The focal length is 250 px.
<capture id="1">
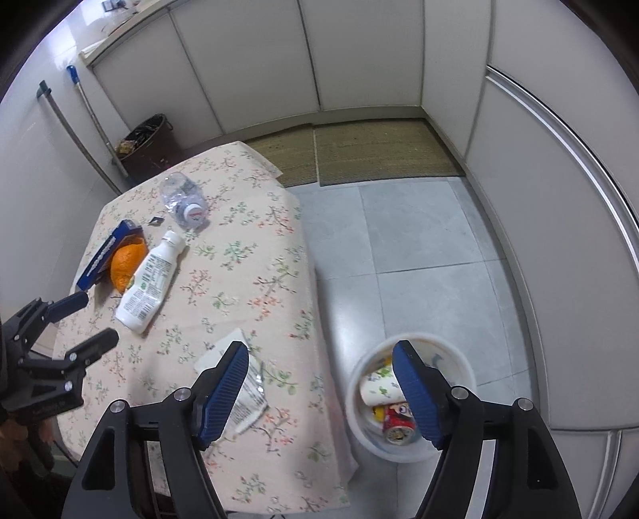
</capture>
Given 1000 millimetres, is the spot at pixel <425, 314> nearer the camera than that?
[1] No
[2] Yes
2

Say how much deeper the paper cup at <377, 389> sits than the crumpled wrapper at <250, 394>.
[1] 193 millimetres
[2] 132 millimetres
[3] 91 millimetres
3

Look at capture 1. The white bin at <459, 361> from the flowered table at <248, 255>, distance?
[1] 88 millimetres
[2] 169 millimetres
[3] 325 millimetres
3

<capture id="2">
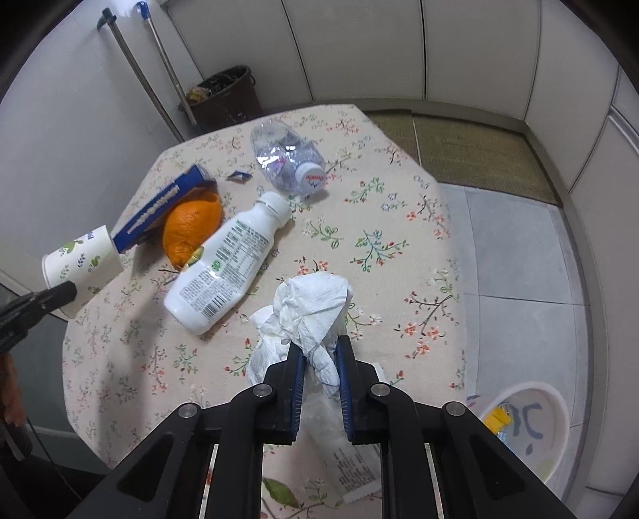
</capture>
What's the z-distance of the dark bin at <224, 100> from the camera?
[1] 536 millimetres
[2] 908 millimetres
1

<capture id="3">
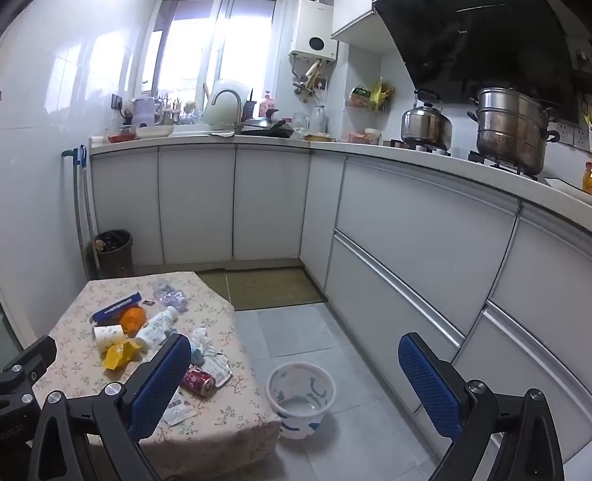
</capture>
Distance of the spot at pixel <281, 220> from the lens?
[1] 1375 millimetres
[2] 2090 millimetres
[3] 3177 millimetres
1

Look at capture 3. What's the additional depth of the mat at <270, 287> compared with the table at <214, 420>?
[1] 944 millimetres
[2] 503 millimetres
1

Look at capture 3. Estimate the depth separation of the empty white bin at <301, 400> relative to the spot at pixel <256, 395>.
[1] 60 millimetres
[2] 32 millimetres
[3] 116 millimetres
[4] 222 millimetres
4

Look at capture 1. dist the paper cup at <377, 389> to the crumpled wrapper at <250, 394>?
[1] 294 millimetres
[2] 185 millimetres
2

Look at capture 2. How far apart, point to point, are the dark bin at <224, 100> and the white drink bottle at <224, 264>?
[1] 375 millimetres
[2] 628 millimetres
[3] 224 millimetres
2

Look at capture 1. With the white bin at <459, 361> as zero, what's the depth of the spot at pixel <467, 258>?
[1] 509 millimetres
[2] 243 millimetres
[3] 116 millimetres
2

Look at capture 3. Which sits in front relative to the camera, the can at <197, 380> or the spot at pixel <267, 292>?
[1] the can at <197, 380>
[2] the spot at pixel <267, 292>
1

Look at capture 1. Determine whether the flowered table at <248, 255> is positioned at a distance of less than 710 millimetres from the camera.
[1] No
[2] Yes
2

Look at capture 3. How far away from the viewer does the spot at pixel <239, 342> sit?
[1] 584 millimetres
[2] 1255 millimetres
1

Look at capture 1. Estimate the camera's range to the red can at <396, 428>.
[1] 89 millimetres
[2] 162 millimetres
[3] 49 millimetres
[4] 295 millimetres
4

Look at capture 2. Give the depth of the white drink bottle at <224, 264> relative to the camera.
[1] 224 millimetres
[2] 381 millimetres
1

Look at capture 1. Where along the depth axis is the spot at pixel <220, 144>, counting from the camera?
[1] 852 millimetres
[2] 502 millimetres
1

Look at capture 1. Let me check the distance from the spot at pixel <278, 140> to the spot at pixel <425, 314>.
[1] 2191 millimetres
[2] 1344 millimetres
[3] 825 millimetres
3

